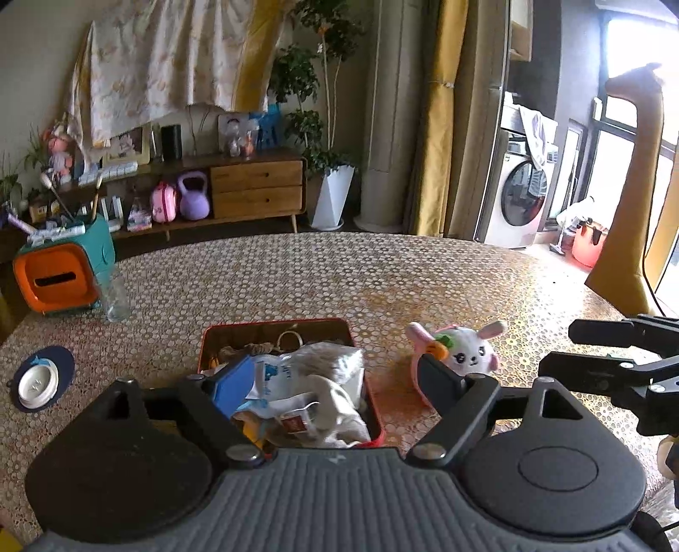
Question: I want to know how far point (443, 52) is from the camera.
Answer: 1.233 m

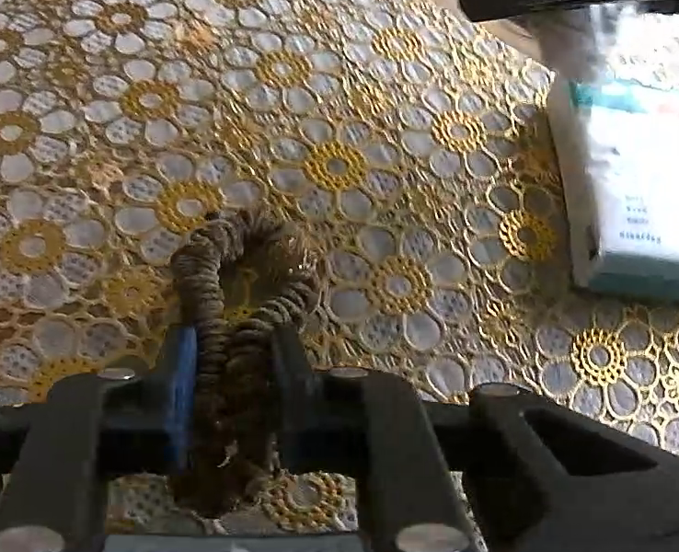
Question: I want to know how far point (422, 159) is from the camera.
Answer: 0.226 m

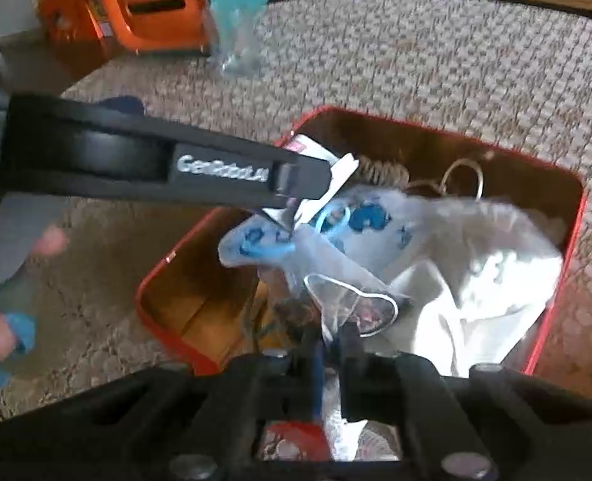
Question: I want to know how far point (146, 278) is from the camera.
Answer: 0.229 m

